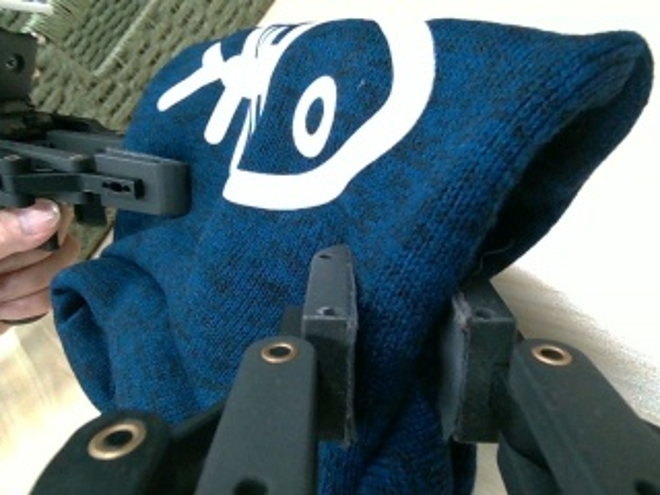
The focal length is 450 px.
**Question:** How much farther off is the spot at (137,302) than the spot at (153,349)? Measure in m. Answer in a sentence.
**Answer:** The spot at (137,302) is more remote from the camera than the spot at (153,349) by 0.027m.

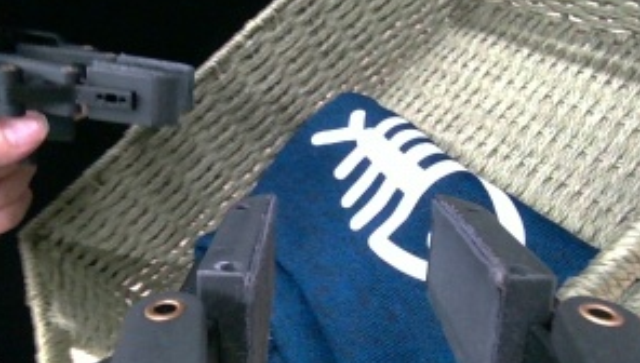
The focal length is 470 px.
**Question:** How much farther off is the spot at (524,217) than the spot at (130,342)? Measure in m. Answer in a sentence.
**Answer:** The spot at (524,217) is more remote from the camera than the spot at (130,342) by 0.161m.

